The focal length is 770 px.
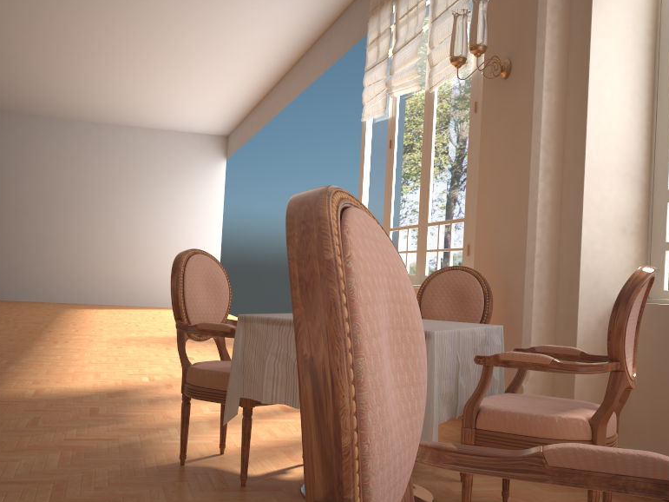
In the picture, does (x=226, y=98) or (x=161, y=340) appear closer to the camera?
(x=161, y=340)

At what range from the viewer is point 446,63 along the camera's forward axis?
5797 mm

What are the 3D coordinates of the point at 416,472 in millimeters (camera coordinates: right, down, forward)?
(364, 975, 3399)

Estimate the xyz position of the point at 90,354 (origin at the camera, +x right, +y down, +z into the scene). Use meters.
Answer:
(-2.29, 0.97, 7.16)

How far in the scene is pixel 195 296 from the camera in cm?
335

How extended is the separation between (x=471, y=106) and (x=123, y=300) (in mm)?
13000

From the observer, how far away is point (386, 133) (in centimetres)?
714

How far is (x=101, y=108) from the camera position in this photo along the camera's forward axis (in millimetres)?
15424

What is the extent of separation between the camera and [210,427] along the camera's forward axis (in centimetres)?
410

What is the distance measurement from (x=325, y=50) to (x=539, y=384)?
699 cm

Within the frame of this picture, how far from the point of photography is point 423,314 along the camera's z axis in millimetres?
3834

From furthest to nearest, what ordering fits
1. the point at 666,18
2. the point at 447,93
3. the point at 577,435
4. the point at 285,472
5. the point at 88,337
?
the point at 88,337 > the point at 447,93 > the point at 666,18 > the point at 285,472 > the point at 577,435

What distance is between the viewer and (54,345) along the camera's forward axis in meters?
7.83

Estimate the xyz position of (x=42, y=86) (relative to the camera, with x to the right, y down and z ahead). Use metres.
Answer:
(-5.23, -2.95, 13.73)

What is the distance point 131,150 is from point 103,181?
3.05 ft

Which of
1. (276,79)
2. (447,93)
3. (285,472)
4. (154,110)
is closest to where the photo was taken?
(285,472)

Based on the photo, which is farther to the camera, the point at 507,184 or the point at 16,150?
the point at 16,150

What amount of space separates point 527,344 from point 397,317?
289 cm

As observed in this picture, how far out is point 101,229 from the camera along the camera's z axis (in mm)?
16887

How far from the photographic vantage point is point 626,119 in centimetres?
358

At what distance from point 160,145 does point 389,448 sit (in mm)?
17162

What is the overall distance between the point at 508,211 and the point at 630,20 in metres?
1.04
